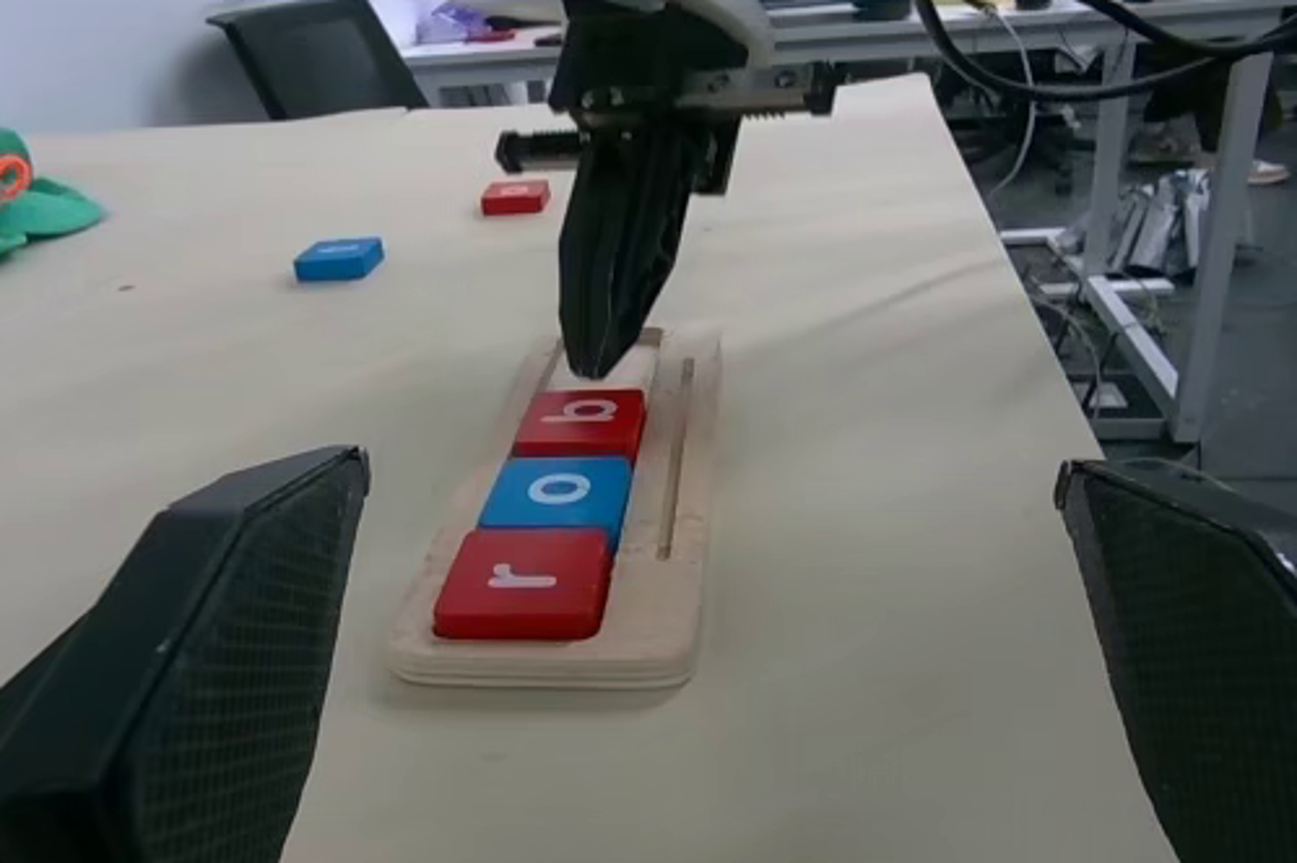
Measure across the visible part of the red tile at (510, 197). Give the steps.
True size ≈ 3.4 cm
Endpoints: (482, 197), (549, 197)
Apparent size = 549 − 482 = 67 px
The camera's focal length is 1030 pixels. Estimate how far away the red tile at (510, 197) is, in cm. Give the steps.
Depth = focal length × true size / apparent size = 1030 × 3.4 / 67 = 52.3 cm
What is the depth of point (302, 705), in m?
0.083
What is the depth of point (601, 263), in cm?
26.6
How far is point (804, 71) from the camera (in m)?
0.271
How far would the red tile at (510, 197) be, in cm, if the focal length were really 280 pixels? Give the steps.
Depth = focal length × true size / apparent size = 280 × 3.4 / 67 = 14.2 cm
